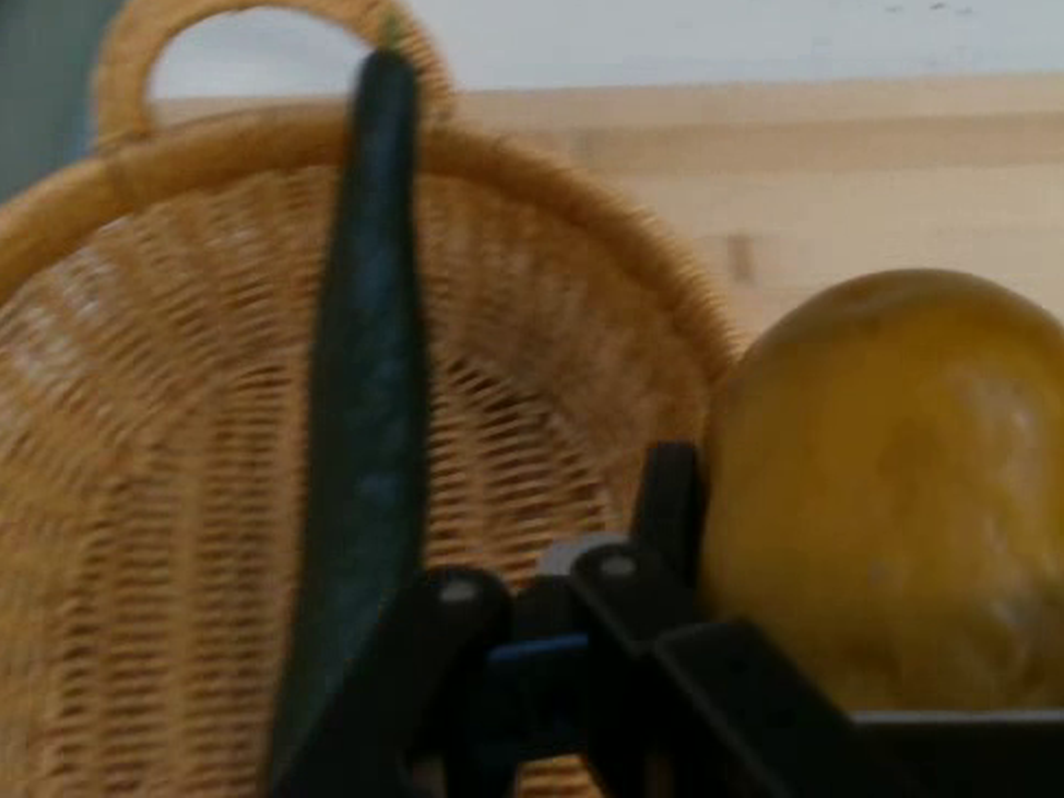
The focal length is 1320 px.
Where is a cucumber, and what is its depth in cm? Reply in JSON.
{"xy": [368, 383], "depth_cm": 35.4}
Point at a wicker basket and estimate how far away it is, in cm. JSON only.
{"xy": [121, 322], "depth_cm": 42.6}
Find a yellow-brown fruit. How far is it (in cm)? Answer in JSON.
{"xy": [916, 508], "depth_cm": 14.2}
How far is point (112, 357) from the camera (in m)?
0.43
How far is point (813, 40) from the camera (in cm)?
54.4
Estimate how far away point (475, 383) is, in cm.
43.2
